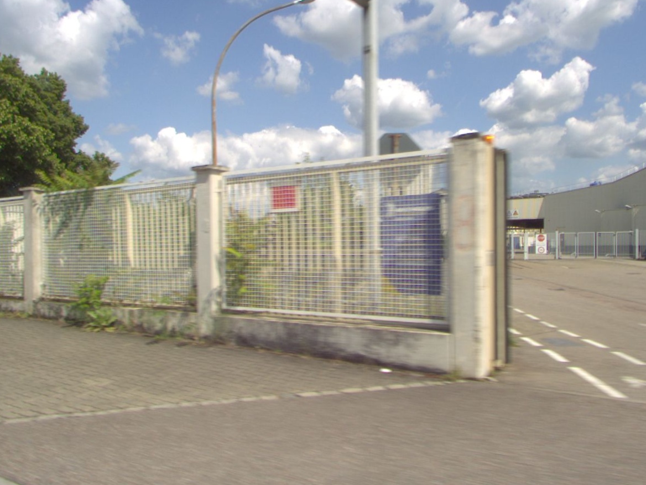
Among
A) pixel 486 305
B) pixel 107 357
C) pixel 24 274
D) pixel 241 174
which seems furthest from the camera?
pixel 24 274

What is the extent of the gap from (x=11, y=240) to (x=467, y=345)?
965 cm

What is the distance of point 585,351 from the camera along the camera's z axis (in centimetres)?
735

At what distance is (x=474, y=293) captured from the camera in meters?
5.74

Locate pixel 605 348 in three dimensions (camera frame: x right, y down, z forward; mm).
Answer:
(3998, 1442, 7640)

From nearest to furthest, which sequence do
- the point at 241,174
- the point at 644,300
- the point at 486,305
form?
the point at 486,305, the point at 241,174, the point at 644,300

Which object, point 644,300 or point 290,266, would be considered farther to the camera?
point 644,300

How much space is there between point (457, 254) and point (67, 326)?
6.84 m

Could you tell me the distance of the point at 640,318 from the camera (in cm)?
1156

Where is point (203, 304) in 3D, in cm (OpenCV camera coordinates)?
(-173, 87, 787)

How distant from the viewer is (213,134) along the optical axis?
46.7 feet

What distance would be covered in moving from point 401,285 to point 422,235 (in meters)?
0.68

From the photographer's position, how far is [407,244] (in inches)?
260

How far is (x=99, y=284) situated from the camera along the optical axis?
926cm

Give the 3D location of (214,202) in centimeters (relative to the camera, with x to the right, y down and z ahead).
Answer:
(-156, -55, 782)

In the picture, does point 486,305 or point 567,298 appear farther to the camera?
point 567,298

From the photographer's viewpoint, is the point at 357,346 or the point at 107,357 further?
the point at 107,357

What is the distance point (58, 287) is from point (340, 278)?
19.8 ft

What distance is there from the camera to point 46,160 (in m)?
27.4

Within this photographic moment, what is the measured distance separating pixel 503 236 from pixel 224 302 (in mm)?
3982

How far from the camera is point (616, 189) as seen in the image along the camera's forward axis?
3109 inches

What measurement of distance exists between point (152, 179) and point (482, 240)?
207 inches

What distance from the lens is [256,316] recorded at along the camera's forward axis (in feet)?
24.3
